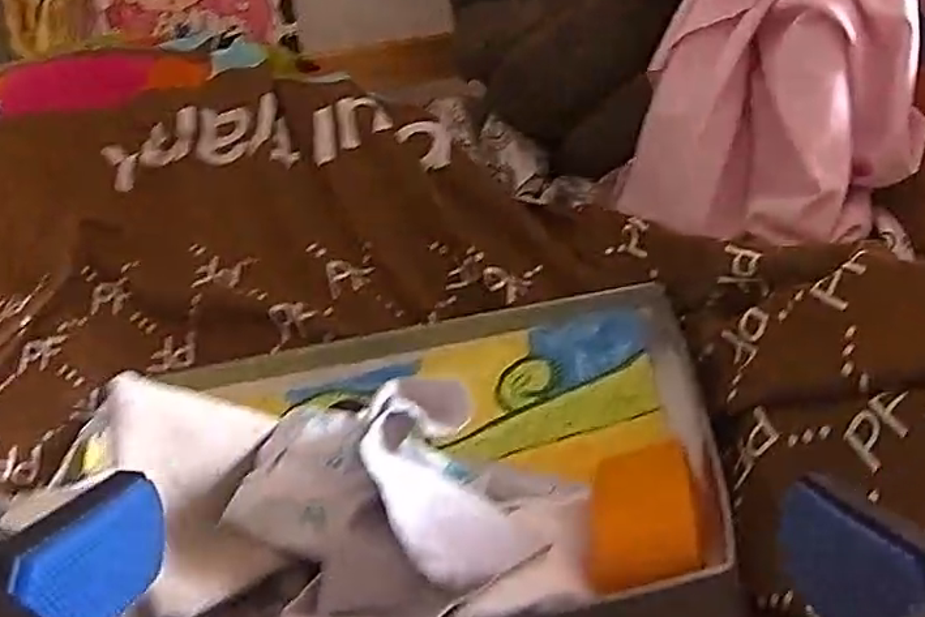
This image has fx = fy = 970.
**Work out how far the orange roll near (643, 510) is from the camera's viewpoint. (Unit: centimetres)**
It's roughly 36.0 cm from the lens.

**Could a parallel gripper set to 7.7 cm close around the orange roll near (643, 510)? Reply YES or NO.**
YES.

